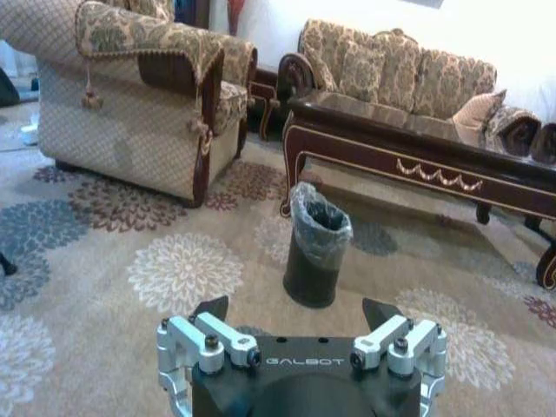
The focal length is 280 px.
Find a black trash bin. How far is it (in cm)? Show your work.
Location: (321, 234)
Edges: (290, 243), (345, 248)
Apparent span = √((345 - 290)² + (248 - 243)²) = 55 px
True span ≈ 21.8 cm
Depth = focal length · true span / apparent span = 280 · 21.8 / 55 = 111.0 cm
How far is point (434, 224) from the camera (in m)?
2.04
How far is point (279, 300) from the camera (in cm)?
113.4
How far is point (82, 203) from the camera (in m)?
1.39
